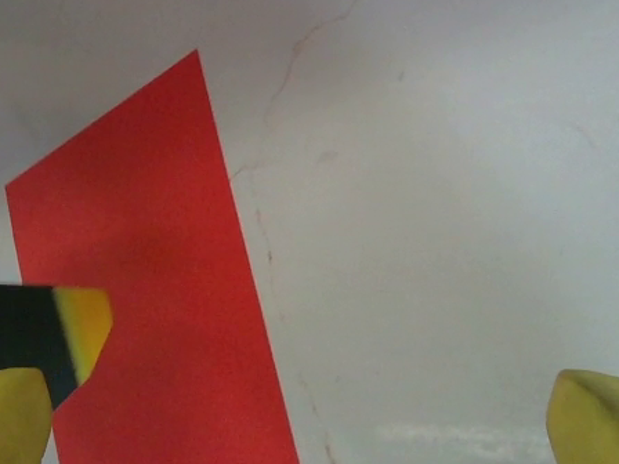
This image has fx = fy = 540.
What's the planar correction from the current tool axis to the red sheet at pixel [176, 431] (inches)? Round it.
Left 2 in, down 5 in

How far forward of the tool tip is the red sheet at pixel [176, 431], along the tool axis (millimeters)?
105 mm

